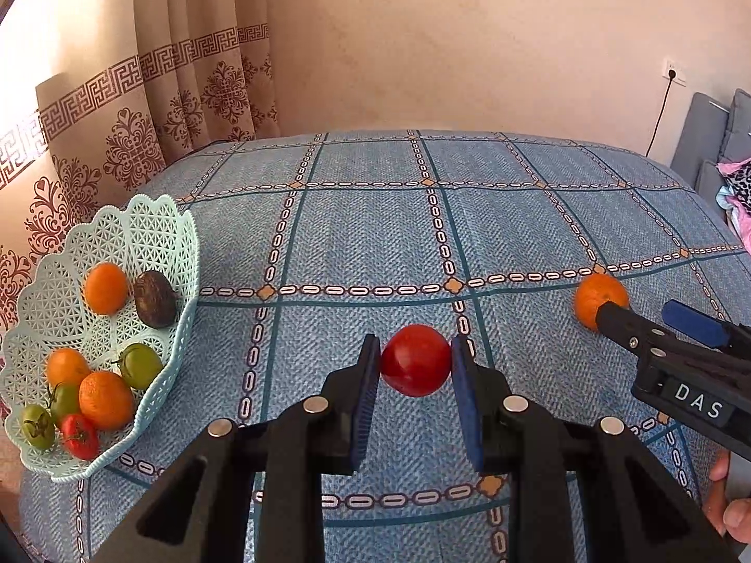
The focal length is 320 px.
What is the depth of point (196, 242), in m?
0.148
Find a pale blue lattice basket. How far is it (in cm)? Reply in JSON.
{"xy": [149, 234], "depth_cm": 18.7}
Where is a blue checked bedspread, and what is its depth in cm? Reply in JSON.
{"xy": [331, 239], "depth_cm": 23.6}
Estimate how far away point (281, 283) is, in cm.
20.5
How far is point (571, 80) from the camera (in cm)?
89.1
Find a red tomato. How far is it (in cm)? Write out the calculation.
Pixel: (417, 354)
Edges: (397, 390), (437, 331)
Size in pixels = √((437 - 397)² + (390 - 331)²) = 71 px
Physical size ≈ 2.8 cm
Depth = focal length × physical size / size in pixels = 320 × 2.8 / 71 = 12.6 cm
